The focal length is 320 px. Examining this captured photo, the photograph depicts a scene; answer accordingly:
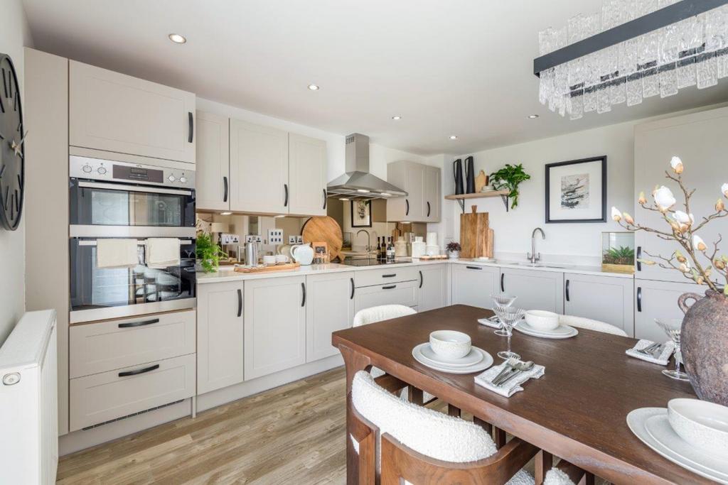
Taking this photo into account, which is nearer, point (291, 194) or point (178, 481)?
point (178, 481)

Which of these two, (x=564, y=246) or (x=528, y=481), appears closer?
(x=528, y=481)

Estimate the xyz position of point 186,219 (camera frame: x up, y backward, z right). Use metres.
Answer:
(0.16, -2.16, -1.21)

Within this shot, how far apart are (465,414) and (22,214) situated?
276 cm

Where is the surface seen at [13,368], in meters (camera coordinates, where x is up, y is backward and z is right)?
(-0.35, -0.88, -0.97)

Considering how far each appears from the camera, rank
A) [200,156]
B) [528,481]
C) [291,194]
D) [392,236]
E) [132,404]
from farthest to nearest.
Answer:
[392,236] > [291,194] > [200,156] > [132,404] > [528,481]

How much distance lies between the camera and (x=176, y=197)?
7.00 ft

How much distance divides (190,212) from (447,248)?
3241 millimetres

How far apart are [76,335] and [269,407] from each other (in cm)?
129

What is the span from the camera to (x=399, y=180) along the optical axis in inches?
160

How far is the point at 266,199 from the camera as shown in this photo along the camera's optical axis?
9.27 feet

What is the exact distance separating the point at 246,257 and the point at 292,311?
0.64 meters

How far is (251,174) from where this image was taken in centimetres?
273

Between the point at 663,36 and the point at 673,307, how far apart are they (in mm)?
2238

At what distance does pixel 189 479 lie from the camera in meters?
1.64

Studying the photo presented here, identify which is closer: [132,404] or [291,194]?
[132,404]

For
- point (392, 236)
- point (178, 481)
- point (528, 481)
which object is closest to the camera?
point (528, 481)

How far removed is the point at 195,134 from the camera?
2393 millimetres

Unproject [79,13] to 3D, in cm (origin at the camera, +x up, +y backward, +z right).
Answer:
(119, -164, -147)

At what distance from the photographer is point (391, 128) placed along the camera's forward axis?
3.43 meters

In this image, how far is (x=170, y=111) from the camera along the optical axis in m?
2.11

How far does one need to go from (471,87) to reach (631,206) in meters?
2.10

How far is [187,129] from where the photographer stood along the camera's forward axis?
86.0 inches
